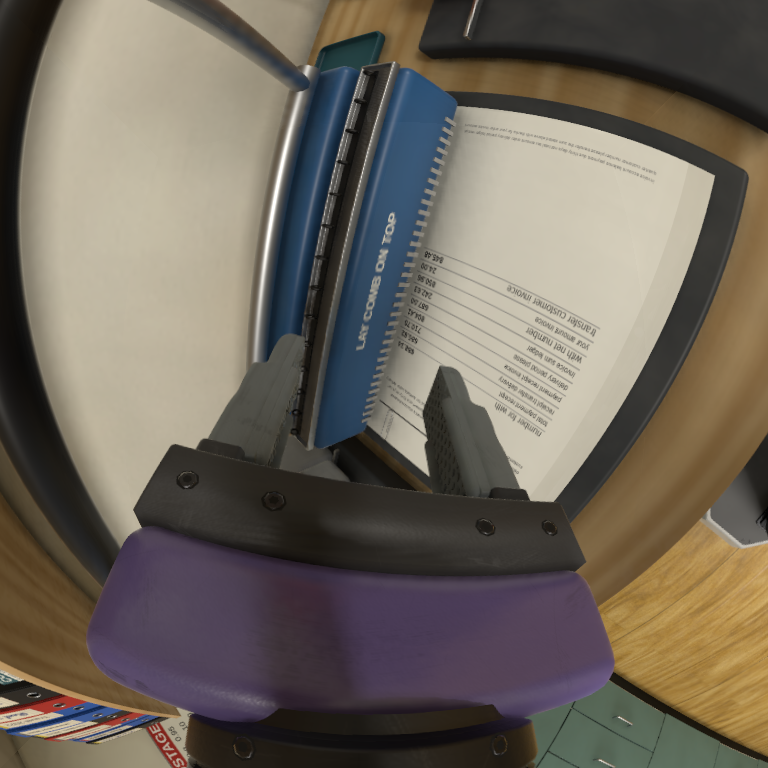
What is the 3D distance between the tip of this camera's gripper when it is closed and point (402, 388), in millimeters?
138

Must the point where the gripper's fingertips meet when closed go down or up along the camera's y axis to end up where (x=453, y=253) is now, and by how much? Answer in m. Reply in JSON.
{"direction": "up", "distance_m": 0.091}

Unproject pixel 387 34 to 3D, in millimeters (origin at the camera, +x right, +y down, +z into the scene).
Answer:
(4, -393, 227)

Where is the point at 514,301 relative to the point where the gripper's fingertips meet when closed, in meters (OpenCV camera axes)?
(0.093, -0.051, 0.049)

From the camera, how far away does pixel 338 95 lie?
0.517 feet

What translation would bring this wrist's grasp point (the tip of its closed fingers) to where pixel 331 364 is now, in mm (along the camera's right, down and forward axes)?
(-30, -11, 86)

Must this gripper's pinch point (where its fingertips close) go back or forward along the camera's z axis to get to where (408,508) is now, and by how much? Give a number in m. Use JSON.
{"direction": "back", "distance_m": 0.089}

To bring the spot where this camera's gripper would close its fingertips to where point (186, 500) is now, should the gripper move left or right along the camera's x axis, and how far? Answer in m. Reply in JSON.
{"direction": "left", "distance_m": 0.028}

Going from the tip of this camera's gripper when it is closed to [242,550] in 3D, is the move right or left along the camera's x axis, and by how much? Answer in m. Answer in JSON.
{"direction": "left", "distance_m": 0.017}

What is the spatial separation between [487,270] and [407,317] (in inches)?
3.15

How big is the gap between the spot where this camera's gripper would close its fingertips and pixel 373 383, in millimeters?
128

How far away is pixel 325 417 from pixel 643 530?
0.278 metres

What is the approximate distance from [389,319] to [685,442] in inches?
9.53

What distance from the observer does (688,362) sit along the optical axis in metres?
0.155

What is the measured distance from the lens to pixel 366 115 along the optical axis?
0.160 meters

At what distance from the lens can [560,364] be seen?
0.190 metres

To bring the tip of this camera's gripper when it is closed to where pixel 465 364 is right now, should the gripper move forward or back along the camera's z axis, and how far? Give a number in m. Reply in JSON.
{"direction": "forward", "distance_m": 0.087}

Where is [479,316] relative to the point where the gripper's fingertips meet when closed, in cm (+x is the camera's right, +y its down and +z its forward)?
(7.4, -4.4, 7.0)

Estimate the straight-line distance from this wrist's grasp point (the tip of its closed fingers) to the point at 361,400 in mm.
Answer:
133

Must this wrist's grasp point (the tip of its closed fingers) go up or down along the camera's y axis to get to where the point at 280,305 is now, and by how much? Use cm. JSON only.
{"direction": "up", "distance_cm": 5.7}
